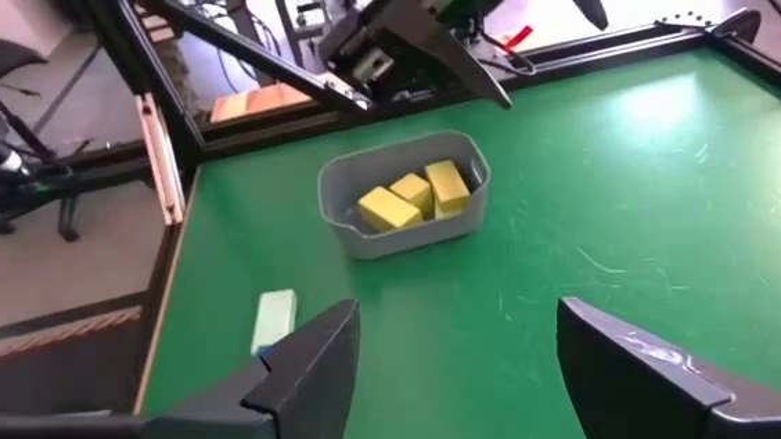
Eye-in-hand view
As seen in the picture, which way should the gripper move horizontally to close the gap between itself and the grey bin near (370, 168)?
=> Left
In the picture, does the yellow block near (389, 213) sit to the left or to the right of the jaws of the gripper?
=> Left
